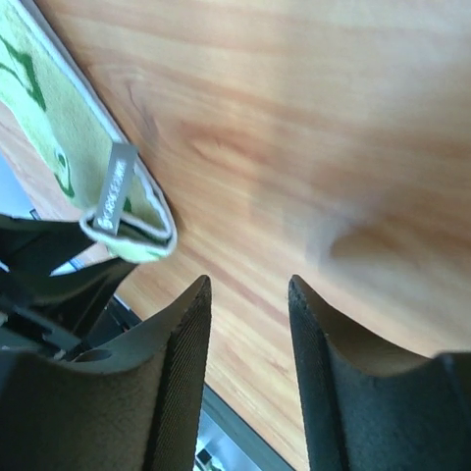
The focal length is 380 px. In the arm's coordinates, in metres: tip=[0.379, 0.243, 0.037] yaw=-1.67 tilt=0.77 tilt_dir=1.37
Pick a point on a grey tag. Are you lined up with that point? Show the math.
Grey tag: pixel (118, 179)
Spot straight below the gripper: (290, 252)
Offset right in the picture ≈ -0.085 m
Offset up in the picture ≈ 0.009 m
Picture right, in the arm's axes = (cos(yaw), sin(yaw)) = (cos(-1.67), sin(-1.67)) = (-0.099, -0.995)
Picture up, in the arm's axes = (-sin(yaw), cos(yaw)) = (0.995, -0.099)
Move = offset right * picture right + offset up * picture up = -0.085 * (-0.099, -0.995) + 0.009 * (0.995, -0.099) = (0.017, 0.084) m
Goal = tip + move = (0.379, 0.243) + (0.017, 0.084) = (0.396, 0.327) m
Length of the move = sqrt(0.017^2 + 0.084^2) = 0.086 m
Lined up (within 0.02 m)? 0.086 >= 0.02, so no
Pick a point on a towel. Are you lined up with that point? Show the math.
Towel: pixel (16, 54)
Spot straight below the gripper: (290, 252)
Offset right in the picture ≈ -0.185 m
Offset up in the picture ≈ 0.041 m
Picture right, in the arm's axes = (cos(yaw), sin(yaw)) = (cos(-1.67), sin(-1.67)) = (-0.099, -0.995)
Picture up, in the arm's axes = (-sin(yaw), cos(yaw)) = (0.995, -0.099)
Move = offset right * picture right + offset up * picture up = -0.185 * (-0.099, -0.995) + 0.041 * (0.995, -0.099) = (0.059, 0.180) m
Goal = tip + move = (0.379, 0.243) + (0.059, 0.180) = (0.438, 0.423) m
Length of the move = sqrt(0.059^2 + 0.180^2) = 0.189 m
Lined up (within 0.02 m)? 0.189 >= 0.02, so no
